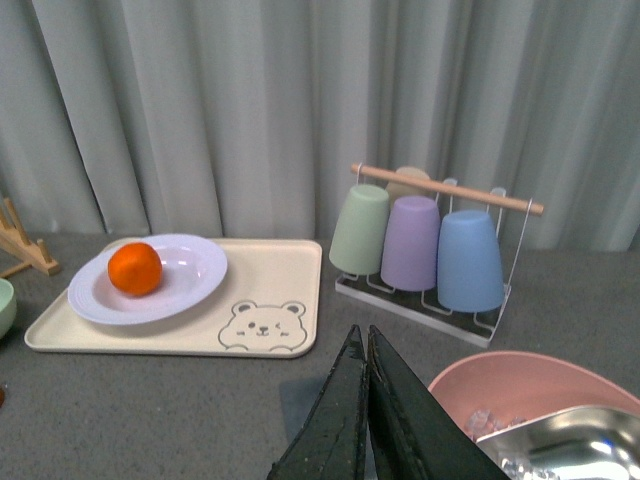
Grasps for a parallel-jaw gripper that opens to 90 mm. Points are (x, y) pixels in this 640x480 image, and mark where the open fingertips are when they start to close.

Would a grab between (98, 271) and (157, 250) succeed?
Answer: No

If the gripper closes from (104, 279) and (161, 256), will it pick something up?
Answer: Yes

